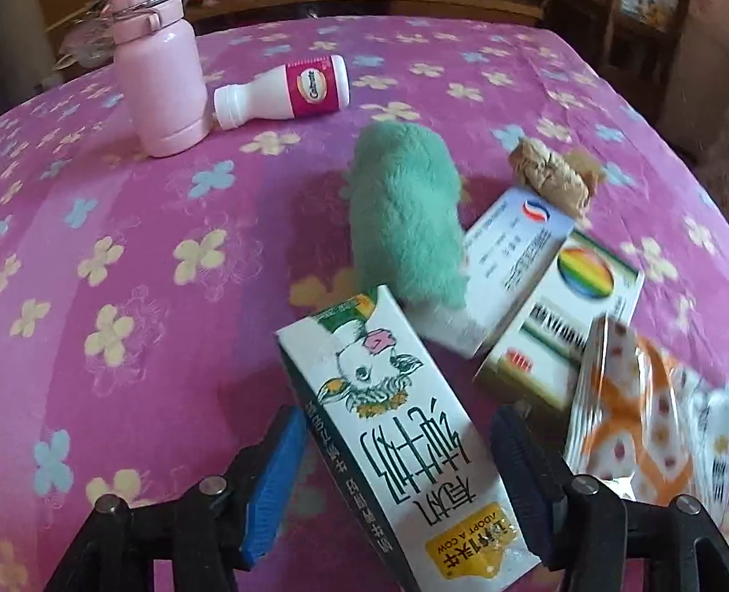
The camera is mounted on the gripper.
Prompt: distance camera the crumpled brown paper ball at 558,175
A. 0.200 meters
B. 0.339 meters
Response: A.

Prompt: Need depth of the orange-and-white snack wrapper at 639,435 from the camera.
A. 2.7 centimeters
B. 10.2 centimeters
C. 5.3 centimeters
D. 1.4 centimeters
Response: B.

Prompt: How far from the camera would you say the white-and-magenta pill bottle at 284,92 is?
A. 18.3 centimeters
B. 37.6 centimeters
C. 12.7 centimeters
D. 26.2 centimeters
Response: D.

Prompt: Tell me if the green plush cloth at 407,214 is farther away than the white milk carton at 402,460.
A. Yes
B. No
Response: A.

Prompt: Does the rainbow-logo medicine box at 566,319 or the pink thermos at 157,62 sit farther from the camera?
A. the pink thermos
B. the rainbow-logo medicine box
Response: A.

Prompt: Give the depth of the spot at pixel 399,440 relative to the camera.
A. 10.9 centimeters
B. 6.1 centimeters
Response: A.

